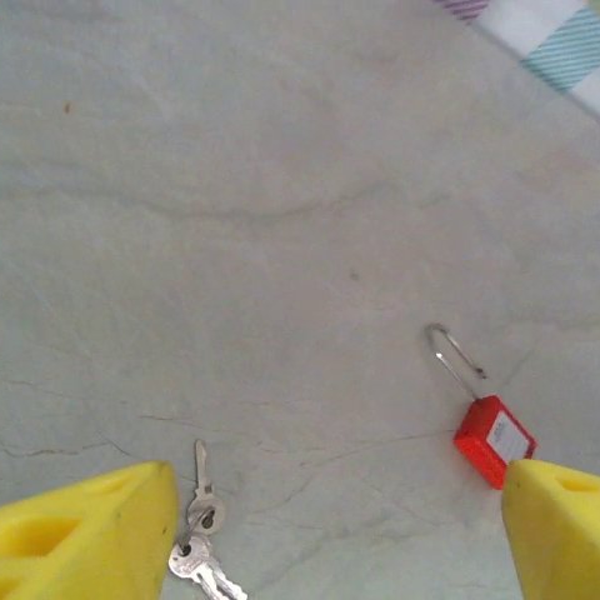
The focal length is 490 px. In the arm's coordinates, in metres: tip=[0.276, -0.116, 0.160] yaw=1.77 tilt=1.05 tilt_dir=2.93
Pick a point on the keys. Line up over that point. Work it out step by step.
Keys: pixel (199, 536)
Spot straight below the gripper: (138, 519)
Error right in the picture ≈ 0.025 m
Error up in the picture ≈ -0.006 m
Picture right, in the arm's axes = (cos(yaw), sin(yaw)) = (cos(1.77), sin(1.77)) = (-0.198, 0.980)
Picture up, in the arm's axes = (-sin(yaw), cos(yaw)) = (-0.980, -0.198)
Move = error right × picture right + error up × picture up = 0.025 × (-0.198, 0.980) + (-0.006) × (-0.980, -0.198) = (0.001, 0.026) m
New position = tip + move = (0.276, -0.116) + (0.001, 0.026) = (0.277, -0.090) m
Length of the move = √(0.001² + 0.026²) = 0.026 m
Lined up to begin with (within 0.02 m)? 0.026 ≥ 0.02, so no
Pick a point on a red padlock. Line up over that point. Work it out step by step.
Red padlock: pixel (493, 440)
Spot straight below the gripper: (138, 519)
Error right in the picture ≈ 0.196 m
Error up in the picture ≈ 0.047 m
Picture right, in the arm's axes = (cos(yaw), sin(yaw)) = (cos(1.77), sin(1.77)) = (-0.198, 0.980)
Picture up, in the arm's axes = (-sin(yaw), cos(yaw)) = (-0.980, -0.198)
Move = error right × picture right + error up × picture up = 0.196 × (-0.198, 0.980) + 0.047 × (-0.980, -0.198) = (-0.085, 0.183) m
New position = tip + move = (0.276, -0.116) + (-0.085, 0.183) = (0.191, 0.067) m
Length of the move = √((-0.085)² + 0.183²) = 0.202 m
Lined up to begin with (within 0.02 m)? 0.202 ≥ 0.02, so no
